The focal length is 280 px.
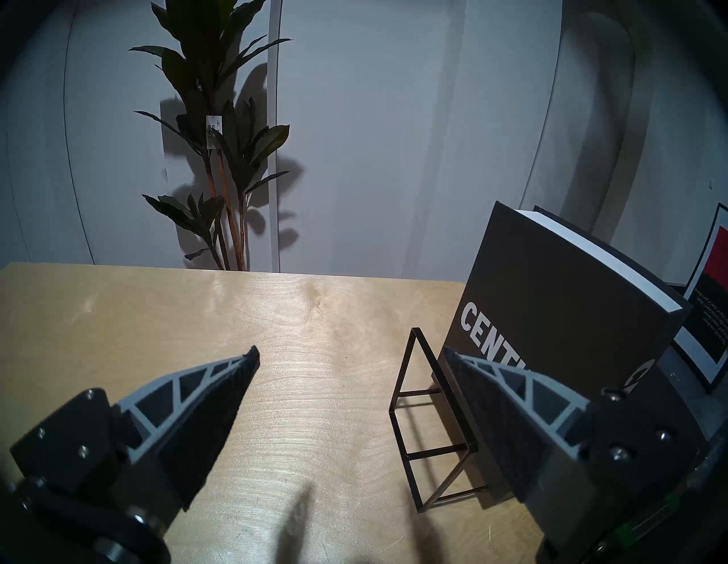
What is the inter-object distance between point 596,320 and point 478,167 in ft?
4.476

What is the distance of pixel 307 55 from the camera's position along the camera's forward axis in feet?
3.799

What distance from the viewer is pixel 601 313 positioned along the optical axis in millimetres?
136

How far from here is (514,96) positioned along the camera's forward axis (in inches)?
44.27

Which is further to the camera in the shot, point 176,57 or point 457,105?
point 457,105

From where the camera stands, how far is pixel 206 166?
108.6 cm

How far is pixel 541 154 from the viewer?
144.5cm

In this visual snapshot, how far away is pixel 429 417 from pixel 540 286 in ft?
0.733

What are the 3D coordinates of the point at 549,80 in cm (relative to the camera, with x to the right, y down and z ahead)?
(90.5, -94.5, 107.9)

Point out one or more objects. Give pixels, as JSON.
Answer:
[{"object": "thin black wire rack", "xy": [428, 426]}]

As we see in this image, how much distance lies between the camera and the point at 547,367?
0.174 m

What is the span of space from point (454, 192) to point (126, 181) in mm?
1790

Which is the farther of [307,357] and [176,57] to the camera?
[176,57]

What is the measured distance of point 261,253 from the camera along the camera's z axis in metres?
1.458

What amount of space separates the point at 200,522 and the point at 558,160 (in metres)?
2.056

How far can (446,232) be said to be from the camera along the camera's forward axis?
4.777 feet

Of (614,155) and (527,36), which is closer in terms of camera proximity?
(527,36)

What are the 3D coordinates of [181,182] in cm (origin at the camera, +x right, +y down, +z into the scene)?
(-84.8, -47.0, 123.4)
